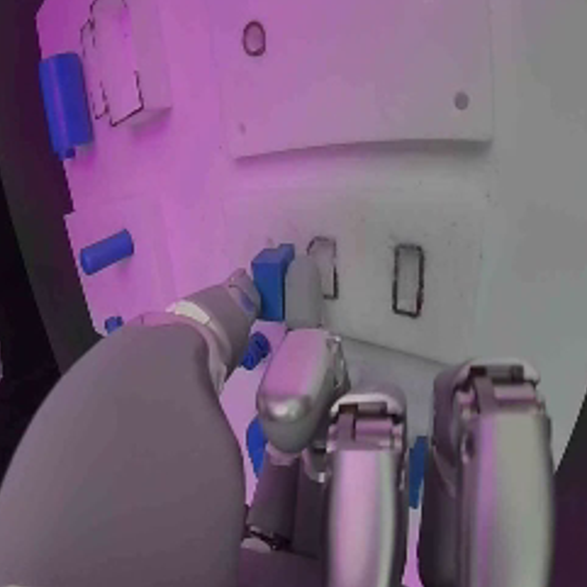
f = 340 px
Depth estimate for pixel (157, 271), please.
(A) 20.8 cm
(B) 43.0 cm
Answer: A
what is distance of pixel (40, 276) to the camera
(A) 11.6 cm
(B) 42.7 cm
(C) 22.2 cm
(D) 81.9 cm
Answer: B
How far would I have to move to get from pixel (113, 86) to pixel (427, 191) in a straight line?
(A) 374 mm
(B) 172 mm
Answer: B
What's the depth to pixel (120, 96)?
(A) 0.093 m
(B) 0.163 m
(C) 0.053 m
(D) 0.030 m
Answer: B
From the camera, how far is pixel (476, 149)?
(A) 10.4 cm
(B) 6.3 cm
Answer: A
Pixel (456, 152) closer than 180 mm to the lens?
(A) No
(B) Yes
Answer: B
